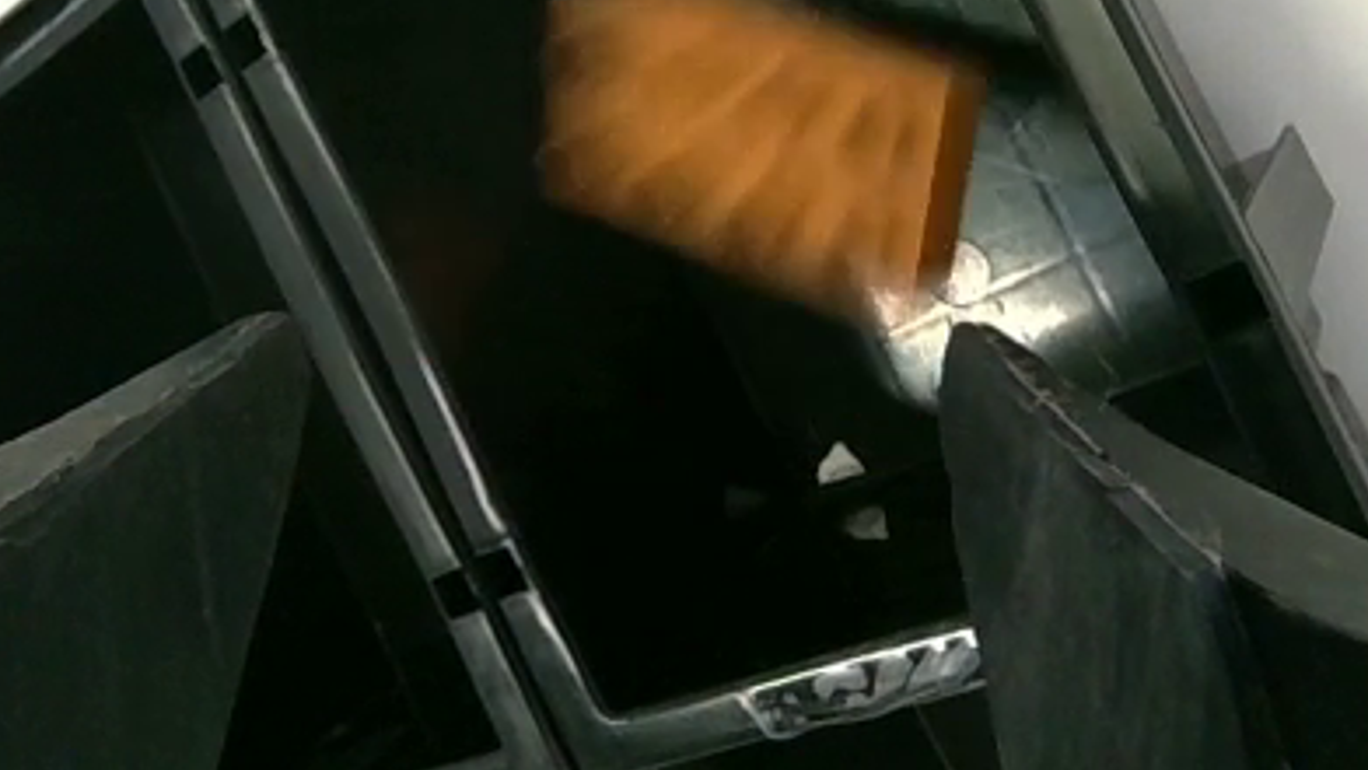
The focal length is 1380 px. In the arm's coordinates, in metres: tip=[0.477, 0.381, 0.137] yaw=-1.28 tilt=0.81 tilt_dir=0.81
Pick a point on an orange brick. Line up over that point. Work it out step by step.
Orange brick: pixel (760, 138)
Spot straight below the gripper: (850, 221)
Error right in the image ~ -0.016 m
Error up in the image ~ 0.011 m
Image right, in the arm's axes = (cos(yaw), sin(yaw)) = (cos(-1.28), sin(-1.28)) = (0.287, -0.958)
Image up, in the arm's axes = (-sin(yaw), cos(yaw)) = (0.958, 0.287)
Move = error right * image right + error up * image up = -0.016 * (0.287, -0.958) + 0.011 * (0.958, 0.287) = (0.006, 0.018) m
New position = tip + move = (0.477, 0.381) + (0.006, 0.018) = (0.483, 0.399) m
Distance to move = sqrt(0.006**2 + 0.018**2) = 0.019 m
Lined up already (within 0.02 m)? 0.019 < 0.02, so yes
